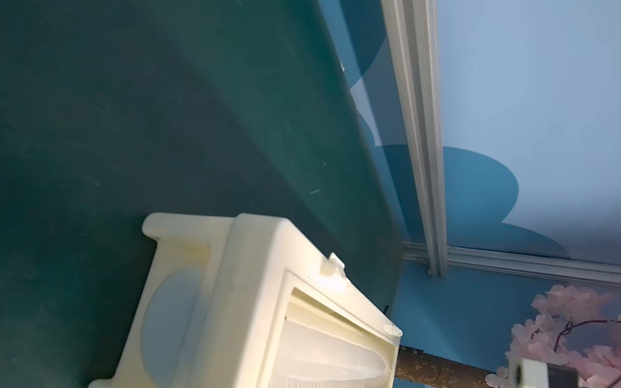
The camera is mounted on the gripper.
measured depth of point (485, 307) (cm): 74.6
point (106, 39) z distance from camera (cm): 13.3
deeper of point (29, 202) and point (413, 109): point (413, 109)
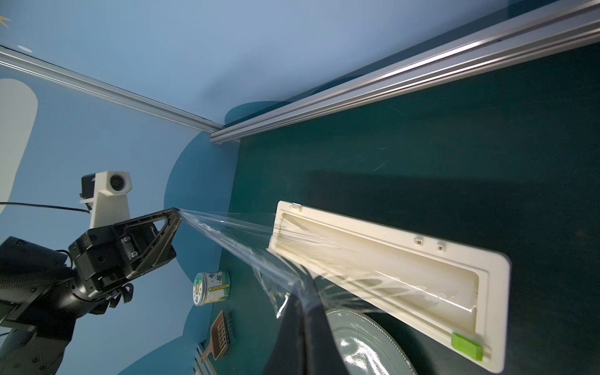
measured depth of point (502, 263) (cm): 18.5
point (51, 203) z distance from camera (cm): 55.0
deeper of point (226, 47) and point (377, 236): point (226, 47)
